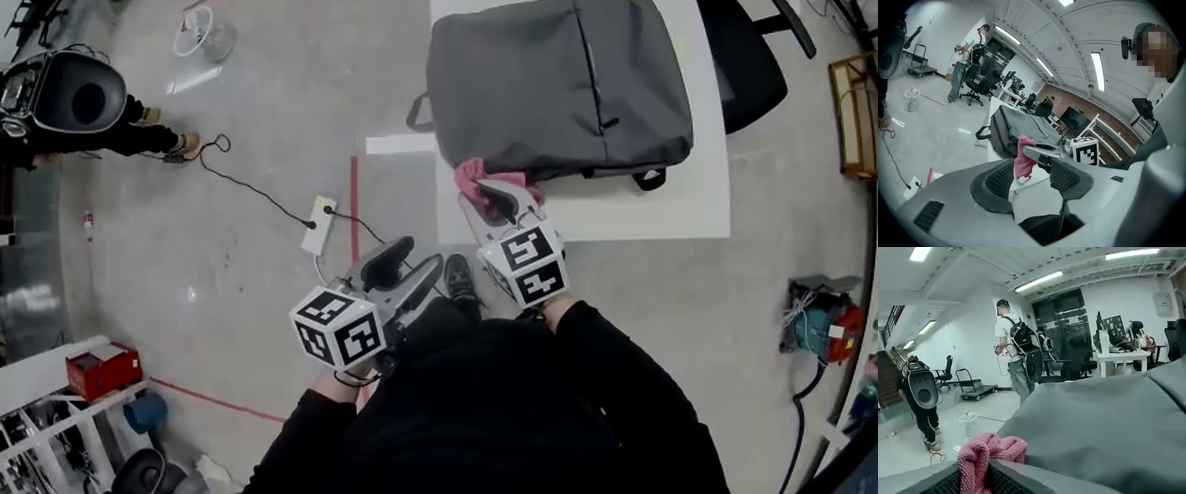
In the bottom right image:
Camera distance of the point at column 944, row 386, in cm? 407.8 centimeters
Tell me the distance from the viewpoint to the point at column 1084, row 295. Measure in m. 4.726 meters
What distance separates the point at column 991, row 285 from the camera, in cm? 327.5 centimeters
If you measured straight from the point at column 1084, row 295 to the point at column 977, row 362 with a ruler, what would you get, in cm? 426.6 centimeters
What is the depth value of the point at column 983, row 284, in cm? 317.9 centimeters
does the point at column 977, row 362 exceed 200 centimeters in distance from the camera yes
